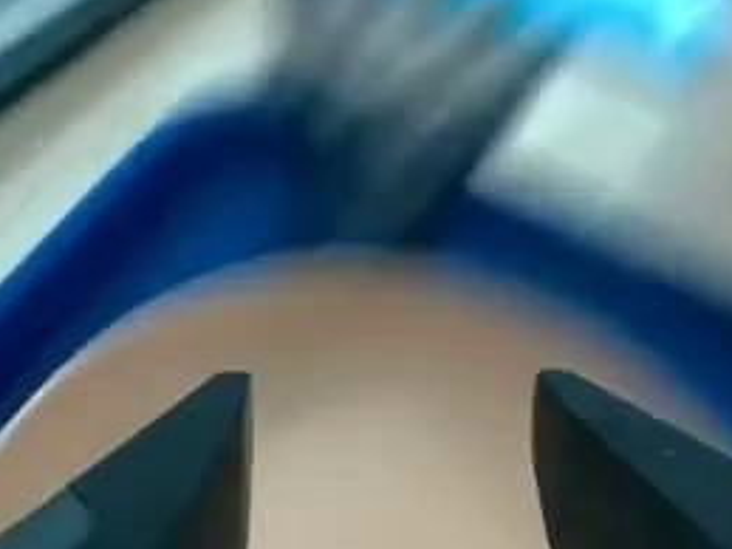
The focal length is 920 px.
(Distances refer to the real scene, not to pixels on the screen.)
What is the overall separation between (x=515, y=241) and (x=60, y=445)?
0.184 metres

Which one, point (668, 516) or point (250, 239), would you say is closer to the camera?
point (668, 516)

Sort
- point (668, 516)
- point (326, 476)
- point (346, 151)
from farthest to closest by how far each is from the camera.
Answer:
point (346, 151), point (326, 476), point (668, 516)

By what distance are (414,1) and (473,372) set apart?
0.145 meters

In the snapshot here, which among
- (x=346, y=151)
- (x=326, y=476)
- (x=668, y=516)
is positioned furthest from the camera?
(x=346, y=151)

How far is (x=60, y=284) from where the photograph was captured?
0.298m

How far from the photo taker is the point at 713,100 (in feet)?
1.396

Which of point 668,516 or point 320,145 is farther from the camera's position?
point 320,145

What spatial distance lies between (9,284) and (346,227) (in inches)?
4.68

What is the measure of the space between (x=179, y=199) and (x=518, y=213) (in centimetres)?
12.8

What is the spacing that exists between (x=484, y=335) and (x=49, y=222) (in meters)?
0.159

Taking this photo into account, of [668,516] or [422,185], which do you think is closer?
[668,516]

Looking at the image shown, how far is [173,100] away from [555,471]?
0.294 m

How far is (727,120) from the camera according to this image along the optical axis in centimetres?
42.0

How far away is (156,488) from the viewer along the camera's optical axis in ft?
0.240

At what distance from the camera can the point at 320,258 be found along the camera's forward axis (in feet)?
1.096

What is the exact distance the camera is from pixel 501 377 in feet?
1.045

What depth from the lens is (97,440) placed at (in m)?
0.256

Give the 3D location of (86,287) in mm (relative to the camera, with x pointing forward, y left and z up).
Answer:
(306, 95, -4)

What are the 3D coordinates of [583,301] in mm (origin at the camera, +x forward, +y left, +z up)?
(348, -81, -10)

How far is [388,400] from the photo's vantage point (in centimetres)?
30.7

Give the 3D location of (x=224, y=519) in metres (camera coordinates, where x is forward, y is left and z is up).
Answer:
(0.086, 0.013, -0.023)

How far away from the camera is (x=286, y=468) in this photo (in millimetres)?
288
